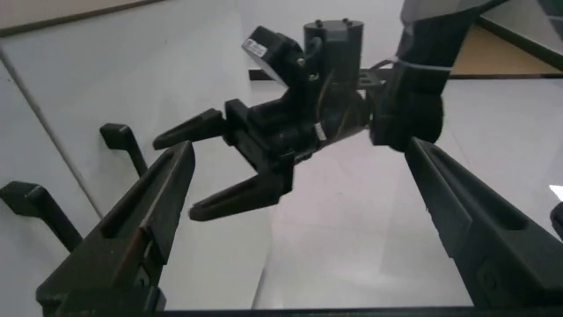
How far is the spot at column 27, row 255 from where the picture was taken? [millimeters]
approximately 182 mm
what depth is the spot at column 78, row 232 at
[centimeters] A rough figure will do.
approximately 22 cm
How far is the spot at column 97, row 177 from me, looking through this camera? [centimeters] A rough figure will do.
approximately 23 cm
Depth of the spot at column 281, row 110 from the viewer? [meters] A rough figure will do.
approximately 0.27 m
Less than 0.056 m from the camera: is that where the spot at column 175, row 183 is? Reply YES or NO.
NO
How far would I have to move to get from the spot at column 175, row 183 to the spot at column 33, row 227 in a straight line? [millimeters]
approximately 145 mm
